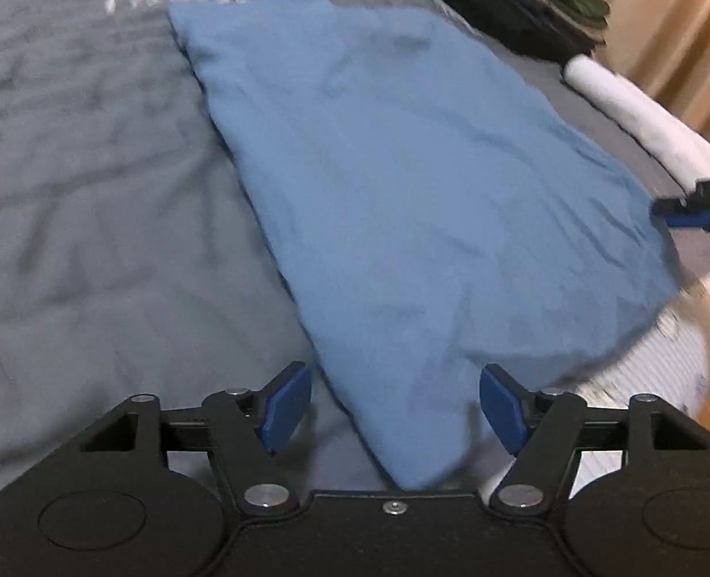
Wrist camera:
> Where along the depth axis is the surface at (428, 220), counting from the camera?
9.8 inches
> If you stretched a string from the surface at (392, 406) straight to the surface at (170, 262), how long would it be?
4.8 inches
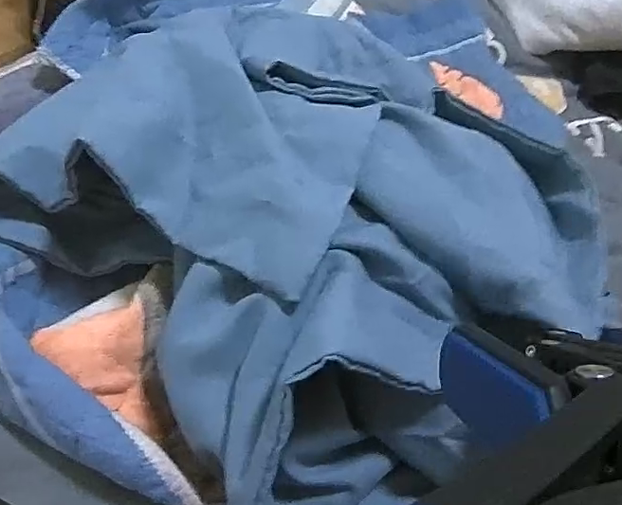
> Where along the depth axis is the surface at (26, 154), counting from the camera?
12.0 inches
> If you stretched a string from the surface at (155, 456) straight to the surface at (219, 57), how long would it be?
6.9 inches
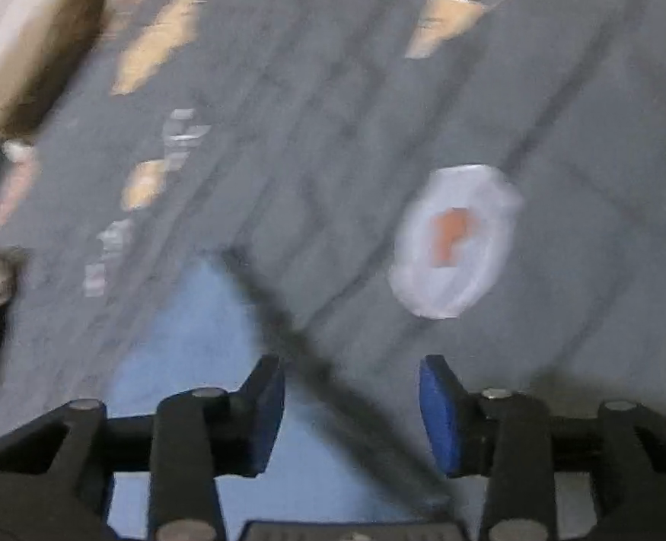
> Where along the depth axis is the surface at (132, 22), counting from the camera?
41.9 inches
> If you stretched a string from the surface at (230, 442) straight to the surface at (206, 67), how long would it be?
21.4 inches
